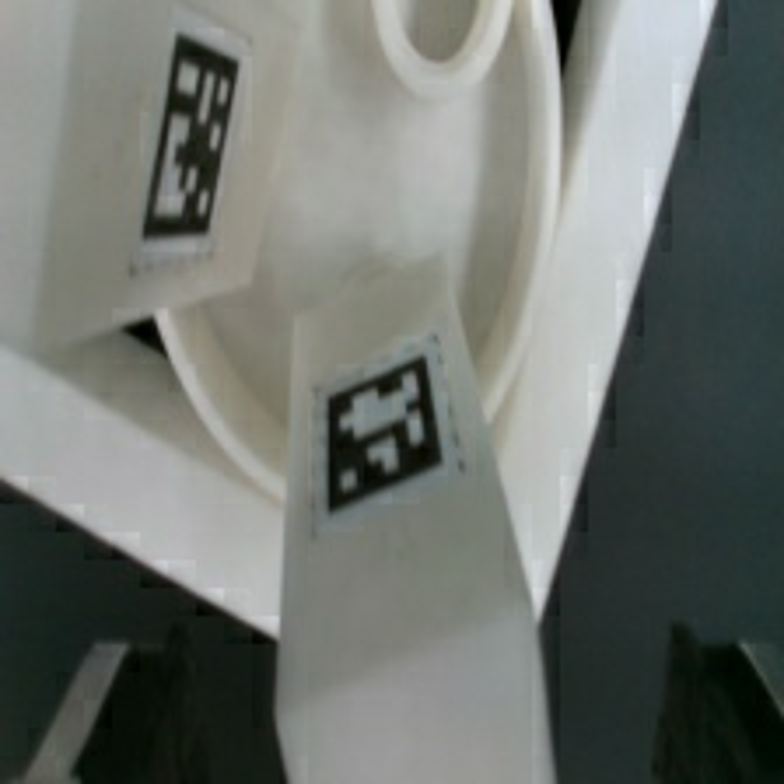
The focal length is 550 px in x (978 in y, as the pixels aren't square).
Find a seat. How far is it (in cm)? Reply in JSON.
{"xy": [334, 316], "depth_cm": 12.1}
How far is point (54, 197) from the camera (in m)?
0.07
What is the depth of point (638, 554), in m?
0.17
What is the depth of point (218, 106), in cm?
10.2
